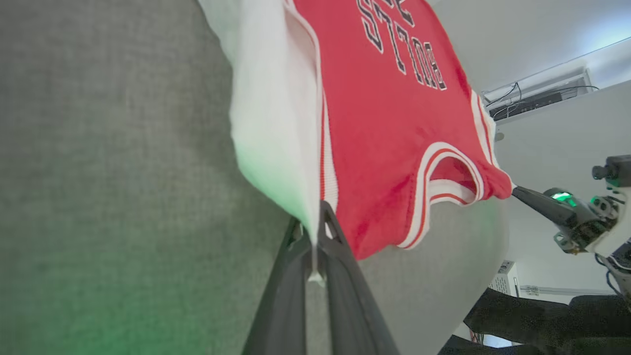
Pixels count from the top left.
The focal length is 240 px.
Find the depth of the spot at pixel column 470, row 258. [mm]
310 millimeters
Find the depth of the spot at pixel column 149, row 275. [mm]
92 millimeters
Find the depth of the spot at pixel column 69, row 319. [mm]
76 millimeters
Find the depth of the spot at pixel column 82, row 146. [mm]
86 millimeters
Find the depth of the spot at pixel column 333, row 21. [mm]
183 millimeters
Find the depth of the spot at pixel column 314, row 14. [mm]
171 millimeters
